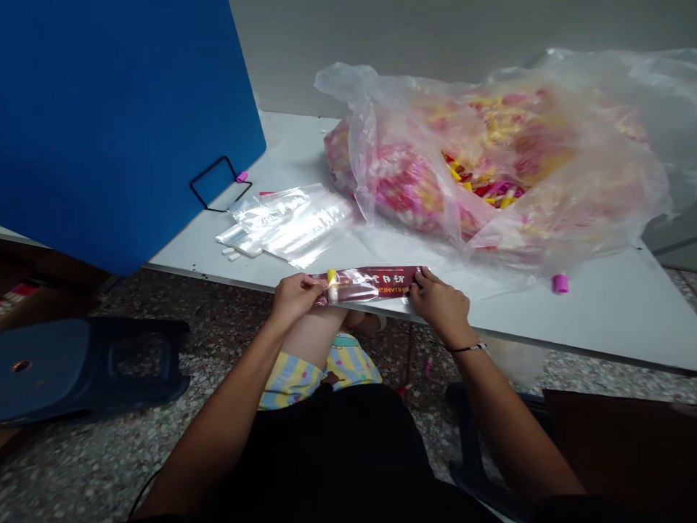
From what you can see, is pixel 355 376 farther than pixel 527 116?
No

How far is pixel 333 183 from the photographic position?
0.580 m

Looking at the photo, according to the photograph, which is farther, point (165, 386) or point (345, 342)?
point (165, 386)

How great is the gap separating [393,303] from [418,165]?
0.337 meters

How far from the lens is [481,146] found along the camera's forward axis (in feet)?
1.766

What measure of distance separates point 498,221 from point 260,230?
45.3 centimetres

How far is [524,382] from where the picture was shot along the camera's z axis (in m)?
0.904

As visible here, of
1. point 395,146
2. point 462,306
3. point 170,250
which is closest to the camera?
point 462,306

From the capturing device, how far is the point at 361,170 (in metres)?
0.434

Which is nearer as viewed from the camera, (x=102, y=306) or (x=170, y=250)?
(x=170, y=250)

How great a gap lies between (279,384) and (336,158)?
24.48 inches

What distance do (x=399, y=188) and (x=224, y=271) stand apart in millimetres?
393

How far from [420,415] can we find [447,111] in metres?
1.236

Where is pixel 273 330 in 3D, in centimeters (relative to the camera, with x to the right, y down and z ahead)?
(-9.4, 11.4, 27.7)

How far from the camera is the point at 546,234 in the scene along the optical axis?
425 millimetres

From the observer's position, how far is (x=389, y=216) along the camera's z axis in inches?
19.66

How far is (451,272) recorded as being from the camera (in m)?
0.453

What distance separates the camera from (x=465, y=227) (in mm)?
475

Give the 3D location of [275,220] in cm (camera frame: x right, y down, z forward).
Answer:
(-15.1, -11.3, 45.6)

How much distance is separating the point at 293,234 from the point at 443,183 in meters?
0.304

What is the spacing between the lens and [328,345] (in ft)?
1.388

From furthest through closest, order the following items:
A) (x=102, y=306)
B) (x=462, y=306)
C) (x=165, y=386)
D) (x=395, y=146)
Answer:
(x=102, y=306)
(x=165, y=386)
(x=395, y=146)
(x=462, y=306)

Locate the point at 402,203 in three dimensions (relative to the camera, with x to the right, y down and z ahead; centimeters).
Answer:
(10.5, -15.0, 46.1)
